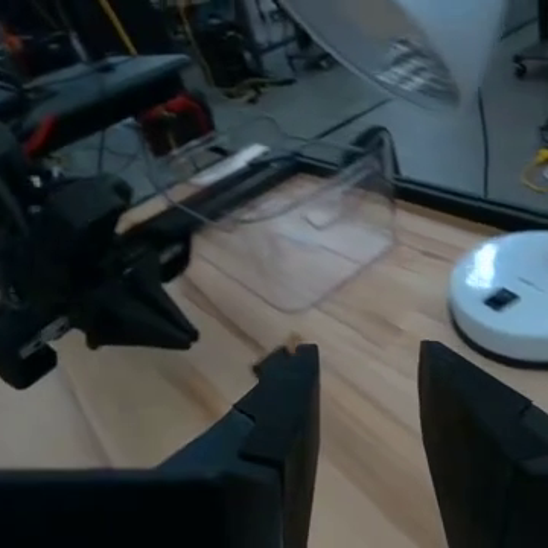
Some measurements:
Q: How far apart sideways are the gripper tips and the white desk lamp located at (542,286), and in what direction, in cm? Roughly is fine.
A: right by 15cm
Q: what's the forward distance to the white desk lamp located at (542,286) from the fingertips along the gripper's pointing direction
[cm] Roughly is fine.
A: about 23cm
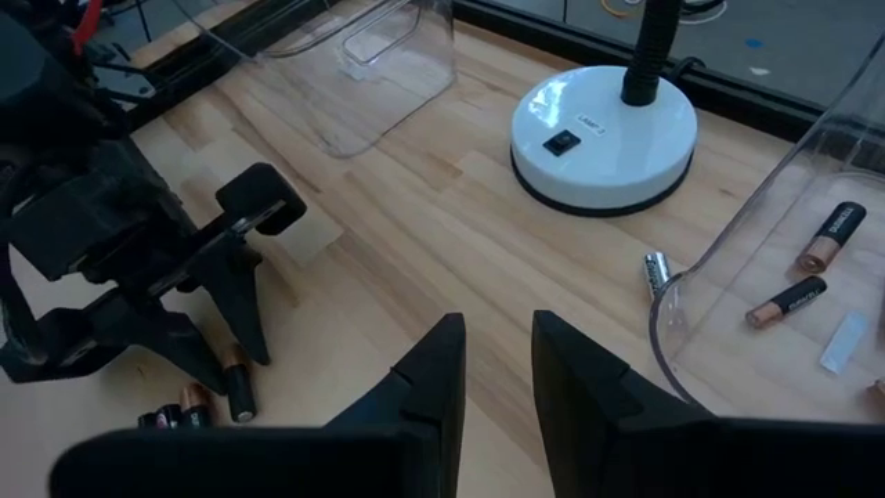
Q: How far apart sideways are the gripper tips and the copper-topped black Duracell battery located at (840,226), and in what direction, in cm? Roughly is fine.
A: right by 21cm
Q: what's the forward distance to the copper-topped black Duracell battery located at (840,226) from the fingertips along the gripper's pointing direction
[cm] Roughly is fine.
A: about 14cm
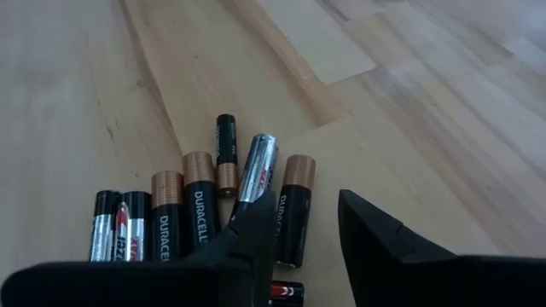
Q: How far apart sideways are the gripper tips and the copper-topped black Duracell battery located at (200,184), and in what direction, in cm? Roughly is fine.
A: left by 4cm
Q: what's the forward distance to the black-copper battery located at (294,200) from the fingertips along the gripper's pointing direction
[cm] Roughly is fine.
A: about 1cm
